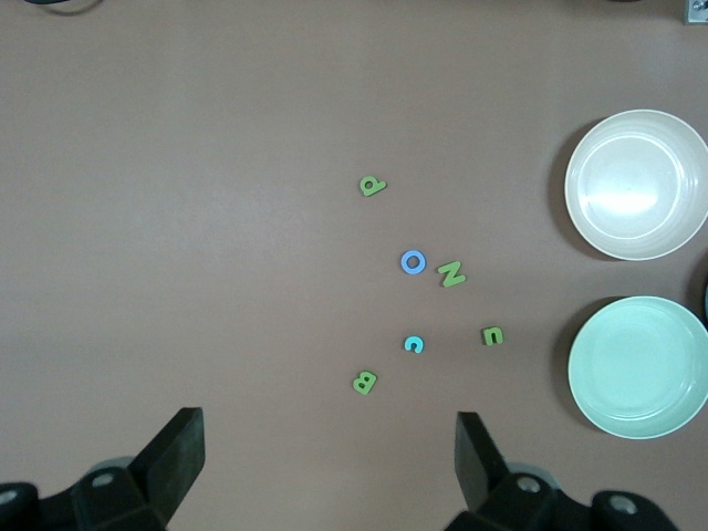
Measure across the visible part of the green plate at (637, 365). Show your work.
True size ≈ 19.7 cm
Edge pixels: (638, 297), (638, 438)
Size in pixels = 438 - 297 = 141 px
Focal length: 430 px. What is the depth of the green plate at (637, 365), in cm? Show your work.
Depth = focal length * true size / size in pixels = 430 * 19.7 / 141 = 60.1 cm
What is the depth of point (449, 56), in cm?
58.1
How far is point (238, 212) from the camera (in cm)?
59.6
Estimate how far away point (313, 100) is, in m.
0.586
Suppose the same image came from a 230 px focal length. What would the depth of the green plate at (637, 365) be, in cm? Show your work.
Depth = focal length * true size / size in pixels = 230 * 19.7 / 141 = 32.1 cm
